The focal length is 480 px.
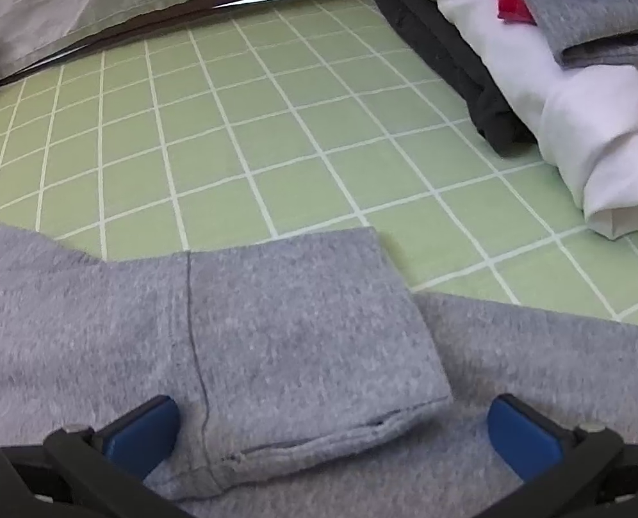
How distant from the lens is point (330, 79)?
0.923 ft

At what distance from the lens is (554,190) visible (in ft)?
0.686

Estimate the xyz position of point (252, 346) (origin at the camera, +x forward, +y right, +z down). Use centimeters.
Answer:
(14.4, -2.1, 2.7)

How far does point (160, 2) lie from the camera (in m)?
0.318

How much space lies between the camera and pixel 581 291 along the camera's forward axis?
0.171 m

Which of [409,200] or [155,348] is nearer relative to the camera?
[155,348]

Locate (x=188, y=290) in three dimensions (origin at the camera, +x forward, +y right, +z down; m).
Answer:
(0.161, -0.045, 0.011)

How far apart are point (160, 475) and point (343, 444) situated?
0.178 feet

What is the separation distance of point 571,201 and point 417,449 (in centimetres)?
14.3

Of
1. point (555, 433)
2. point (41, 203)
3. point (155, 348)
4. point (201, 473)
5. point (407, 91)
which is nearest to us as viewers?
point (555, 433)

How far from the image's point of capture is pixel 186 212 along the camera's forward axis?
211 millimetres

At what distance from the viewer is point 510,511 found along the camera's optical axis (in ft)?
0.189

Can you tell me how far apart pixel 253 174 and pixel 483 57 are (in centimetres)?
12.7

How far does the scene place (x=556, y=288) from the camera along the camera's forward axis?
173mm

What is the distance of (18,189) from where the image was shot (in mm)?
237

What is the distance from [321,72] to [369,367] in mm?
214

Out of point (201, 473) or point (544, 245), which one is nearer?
point (201, 473)

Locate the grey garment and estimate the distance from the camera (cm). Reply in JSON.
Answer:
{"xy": [302, 344], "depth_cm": 14.4}
